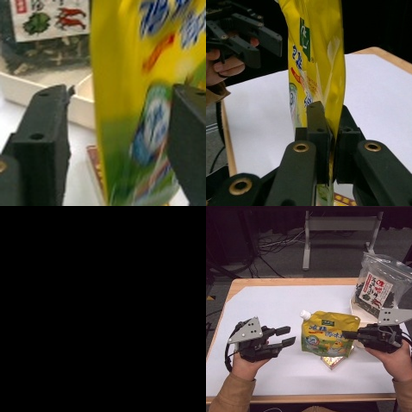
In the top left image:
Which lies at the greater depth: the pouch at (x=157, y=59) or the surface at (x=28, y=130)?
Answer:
pouch at (x=157, y=59)
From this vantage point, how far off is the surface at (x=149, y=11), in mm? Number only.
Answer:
136
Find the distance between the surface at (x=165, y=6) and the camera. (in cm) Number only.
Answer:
14.5
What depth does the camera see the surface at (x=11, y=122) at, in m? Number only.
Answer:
0.442
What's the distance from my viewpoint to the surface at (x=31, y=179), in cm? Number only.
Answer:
8.0
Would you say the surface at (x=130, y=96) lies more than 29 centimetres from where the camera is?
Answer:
nope
